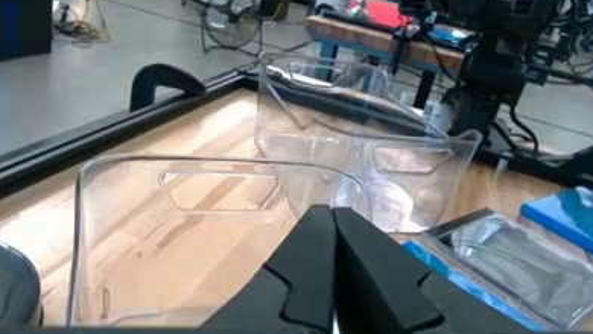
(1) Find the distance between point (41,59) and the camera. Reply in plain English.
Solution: I'd estimate 344.6 cm.
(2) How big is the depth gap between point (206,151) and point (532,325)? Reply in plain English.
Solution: Point (206,151) sits 18.1 cm further back.
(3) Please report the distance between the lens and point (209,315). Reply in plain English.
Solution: Roughly 33.4 cm from the viewpoint.
